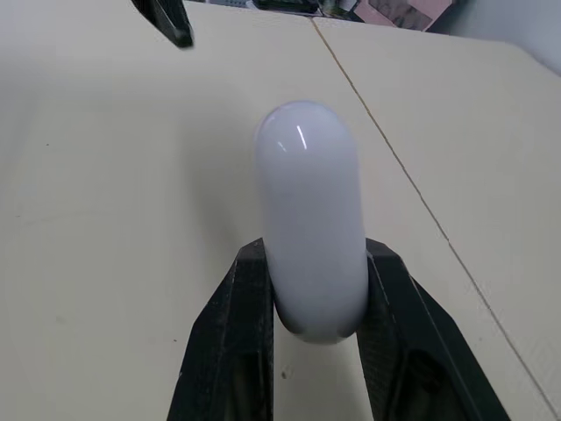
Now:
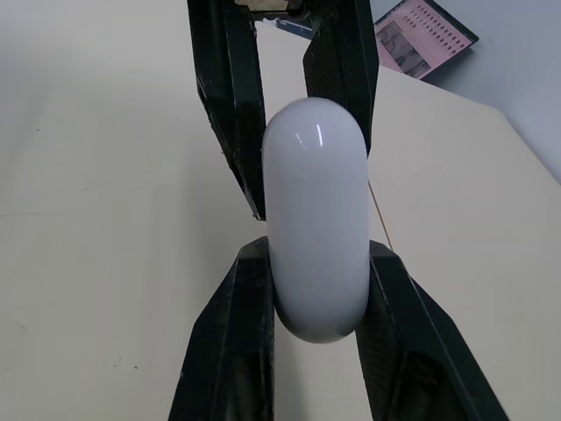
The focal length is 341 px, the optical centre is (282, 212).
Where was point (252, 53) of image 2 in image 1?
moved
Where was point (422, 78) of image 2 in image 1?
[426, 30]
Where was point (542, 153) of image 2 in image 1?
out of view
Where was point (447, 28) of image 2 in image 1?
out of view
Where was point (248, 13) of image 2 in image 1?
moved
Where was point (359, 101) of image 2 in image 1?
moved
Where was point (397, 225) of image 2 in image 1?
[422, 169]
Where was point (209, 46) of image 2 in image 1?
moved
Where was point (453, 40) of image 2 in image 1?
out of view
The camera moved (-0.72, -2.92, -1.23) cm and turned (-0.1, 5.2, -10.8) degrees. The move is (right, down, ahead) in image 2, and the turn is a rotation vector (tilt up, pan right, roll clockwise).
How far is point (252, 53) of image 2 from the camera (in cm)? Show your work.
Match in image 1: it moved, so can't triangulate
Depth: about 8.5 cm
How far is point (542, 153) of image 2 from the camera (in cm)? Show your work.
Match in image 1: out of view, so can't triangulate
Depth: about 59.9 cm
